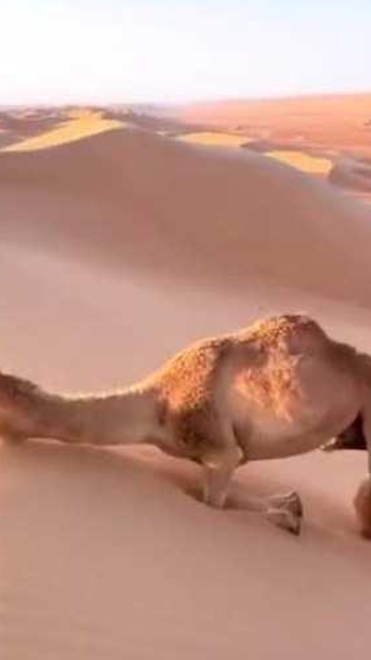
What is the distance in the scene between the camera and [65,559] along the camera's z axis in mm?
4144

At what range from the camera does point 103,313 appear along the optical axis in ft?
34.8

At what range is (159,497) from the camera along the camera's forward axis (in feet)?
16.6

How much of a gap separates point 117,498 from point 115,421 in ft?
1.55

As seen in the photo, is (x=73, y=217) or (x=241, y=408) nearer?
(x=241, y=408)

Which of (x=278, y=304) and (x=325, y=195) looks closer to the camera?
(x=278, y=304)

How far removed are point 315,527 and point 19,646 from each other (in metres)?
2.41

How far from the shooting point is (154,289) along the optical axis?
13064mm

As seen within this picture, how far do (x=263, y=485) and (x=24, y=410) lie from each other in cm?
152

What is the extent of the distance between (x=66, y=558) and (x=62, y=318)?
5718 millimetres

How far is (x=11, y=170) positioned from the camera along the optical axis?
16.8m

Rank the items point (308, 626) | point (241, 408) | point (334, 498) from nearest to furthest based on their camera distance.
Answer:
point (308, 626), point (241, 408), point (334, 498)

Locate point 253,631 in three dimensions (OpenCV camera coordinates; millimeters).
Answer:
(239, 1066, 4070)

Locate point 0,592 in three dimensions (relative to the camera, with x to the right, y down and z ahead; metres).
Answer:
(-0.61, 0.86, 3.79)

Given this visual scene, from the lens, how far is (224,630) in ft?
13.1

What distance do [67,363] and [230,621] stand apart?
418cm

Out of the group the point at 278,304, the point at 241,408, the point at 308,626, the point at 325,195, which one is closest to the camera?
the point at 308,626

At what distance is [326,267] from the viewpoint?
14871mm

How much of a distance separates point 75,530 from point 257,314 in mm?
8485

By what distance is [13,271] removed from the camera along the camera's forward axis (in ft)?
38.0

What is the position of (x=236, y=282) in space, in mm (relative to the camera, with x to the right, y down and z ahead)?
(629, -597, 14249)

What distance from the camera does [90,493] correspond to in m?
4.84

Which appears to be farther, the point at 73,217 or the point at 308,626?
the point at 73,217
